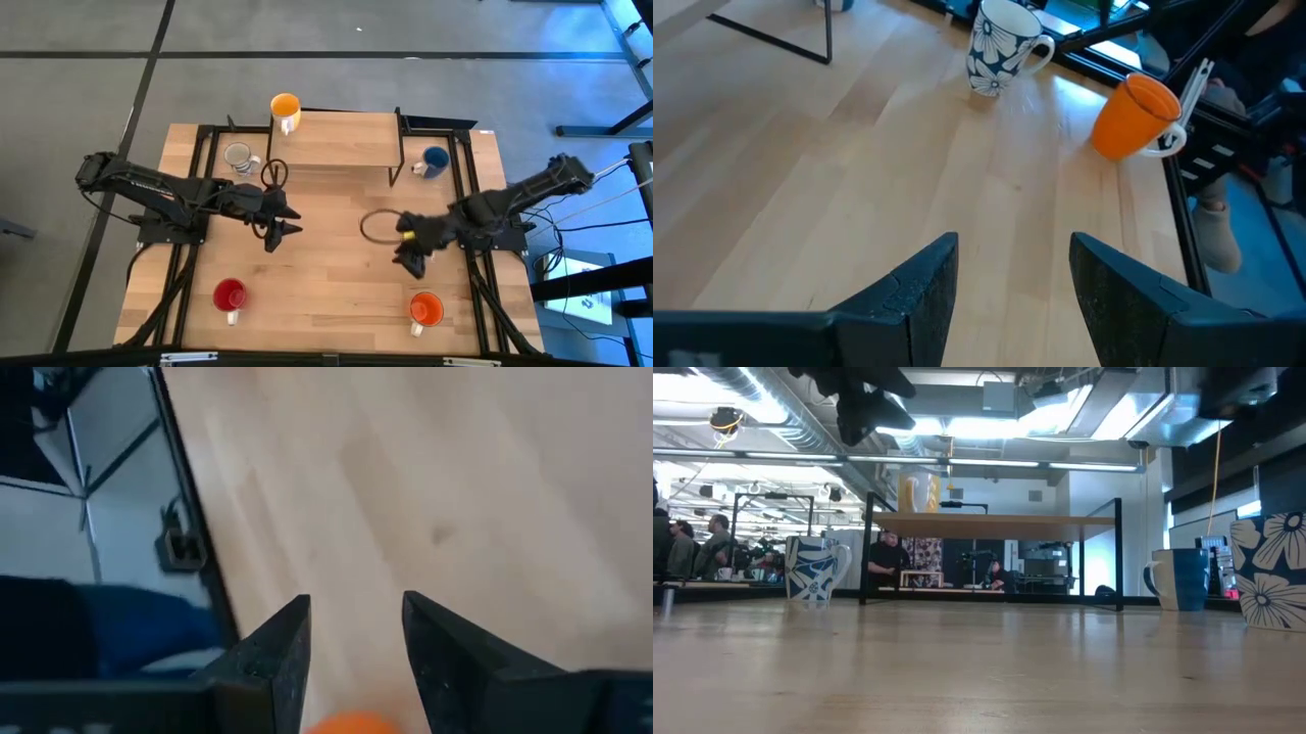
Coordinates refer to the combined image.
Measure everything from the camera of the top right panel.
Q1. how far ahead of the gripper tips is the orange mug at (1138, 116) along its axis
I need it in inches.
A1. The approach-axis offset between the TCP and the orange mug at (1138, 116) is 13.2 in.

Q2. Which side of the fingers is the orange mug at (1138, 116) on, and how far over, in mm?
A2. Taken left-right from the claw, the orange mug at (1138, 116) is located 191 mm to the right.

